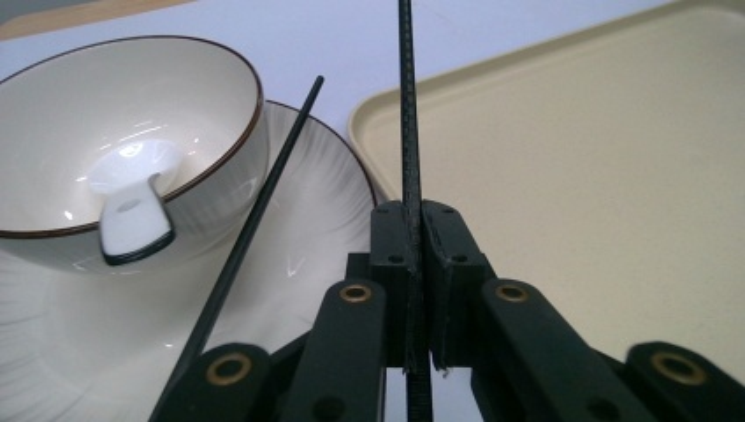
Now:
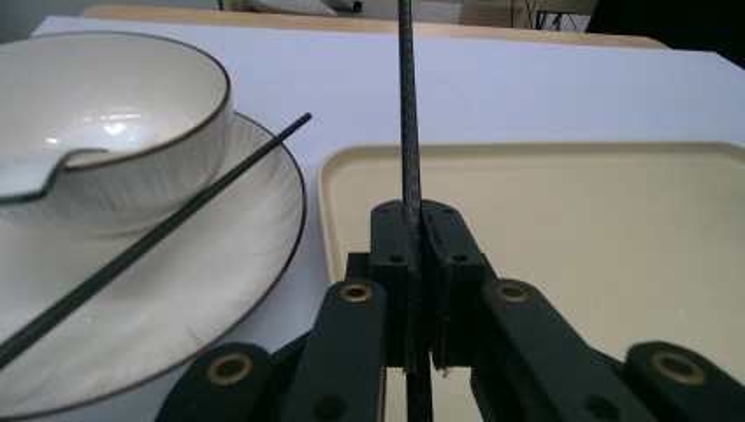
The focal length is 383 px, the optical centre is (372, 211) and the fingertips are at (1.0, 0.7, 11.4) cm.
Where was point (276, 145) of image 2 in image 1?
[305, 118]
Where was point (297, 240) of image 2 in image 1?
[373, 202]
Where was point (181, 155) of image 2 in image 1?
[247, 154]
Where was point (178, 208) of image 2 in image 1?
[250, 209]
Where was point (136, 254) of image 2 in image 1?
[233, 268]
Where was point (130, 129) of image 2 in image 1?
[150, 146]
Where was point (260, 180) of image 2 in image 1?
[299, 158]
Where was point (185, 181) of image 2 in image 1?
[253, 179]
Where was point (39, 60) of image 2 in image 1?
[46, 89]
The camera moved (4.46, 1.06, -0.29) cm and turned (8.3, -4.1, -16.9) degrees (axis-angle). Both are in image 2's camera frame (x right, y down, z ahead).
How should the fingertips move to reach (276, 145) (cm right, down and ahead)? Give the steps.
Match in image 1: (305, 118)
Lens distortion: small
Corrected for the turn = (305, 118) rotated by (-8.3, 4.1, 16.9) degrees = (355, 164)
Disparity in x = 355 − 276 = 79 px
Pixels from centre = 355 − 372 = -17 px
Depth = (focal length × move right − pixels from centre × move ahead) ÷ disparity = (383 × 4.46 − (-17) × (-0.29)) ÷ 79 = (1708.18 − 4.93) ÷ 79 = 1703.25 ÷ 79 = 21.6 cm
Right of the camera = (x − centre x) × depth ÷ focal length = (276 − 372) × 21.6 ÷ 383 = -5.4 cm
Down from the camera = (y − centre y) × depth ÷ focal length = (145 − 211) × 21.6 ÷ 383 = -3.7 cm
Offset = (right, down, depth) − fingertips = (-5.4, -3.7, 21.6) − (1.0, 0.7, 11.4) = (-6.4, -4.4, 10.2) cm
Between the fingers? no
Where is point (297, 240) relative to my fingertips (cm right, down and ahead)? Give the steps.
Match in image 1: (373, 202)
Lens distortion: small
Corrected for the turn = (373, 202) rotated by (-8.3, 4.1, 16.9) degrees = (395, 262)
Disparity in x = 395 − 297 = 98 px
Pixels from centre = 395 − 372 = 23 px
Depth = (focal length × move right − pixels from centre × move ahead) ÷ disparity = (383 × 4.46 − 23 × (-0.29)) ÷ 98 = (1708.18 − (-6.67)) ÷ 98 = 1714.85 ÷ 98 = 17.5 cm
Right of the camera = (x − centre x) × depth ÷ focal length = (297 − 372) × 17.5 ÷ 383 = -3.4 cm
Down from the camera = (y − centre y) × depth ÷ focal length = (240 − 211) × 17.5 ÷ 383 = 1.3 cm
Offset = (right, down, depth) − fingertips = (-3.4, 1.3, 17.5) − (1.0, 0.7, 11.4) = (-4.4, 0.6, 6.1) cm
Between the fingers? no
